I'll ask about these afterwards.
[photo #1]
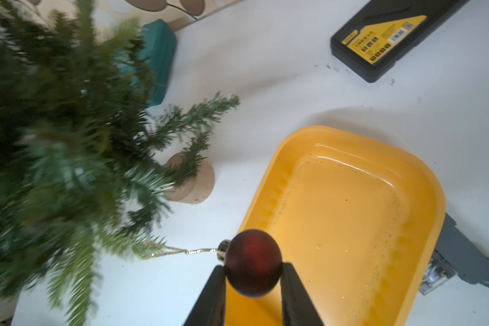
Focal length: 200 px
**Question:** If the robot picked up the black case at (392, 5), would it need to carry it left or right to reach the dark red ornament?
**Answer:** Left

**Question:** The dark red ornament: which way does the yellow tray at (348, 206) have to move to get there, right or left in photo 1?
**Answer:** Left

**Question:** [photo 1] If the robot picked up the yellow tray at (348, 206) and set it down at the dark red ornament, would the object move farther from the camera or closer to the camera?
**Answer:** Closer

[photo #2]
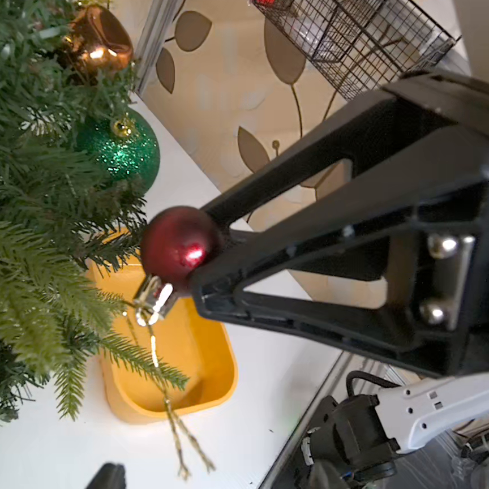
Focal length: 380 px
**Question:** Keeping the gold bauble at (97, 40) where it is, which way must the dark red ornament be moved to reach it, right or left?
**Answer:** Left

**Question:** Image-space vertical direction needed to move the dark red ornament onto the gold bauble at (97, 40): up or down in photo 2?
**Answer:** Up

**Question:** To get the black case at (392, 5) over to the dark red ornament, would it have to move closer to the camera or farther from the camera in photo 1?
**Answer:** Closer

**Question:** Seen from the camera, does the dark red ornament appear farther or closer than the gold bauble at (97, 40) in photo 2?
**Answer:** Closer

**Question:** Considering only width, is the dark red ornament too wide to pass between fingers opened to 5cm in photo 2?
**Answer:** No

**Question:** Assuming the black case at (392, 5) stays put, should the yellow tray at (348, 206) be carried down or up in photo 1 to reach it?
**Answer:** Up

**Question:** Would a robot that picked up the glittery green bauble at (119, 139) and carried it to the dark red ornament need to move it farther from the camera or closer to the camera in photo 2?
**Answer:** Closer

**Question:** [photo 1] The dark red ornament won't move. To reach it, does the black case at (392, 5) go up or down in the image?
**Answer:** Down

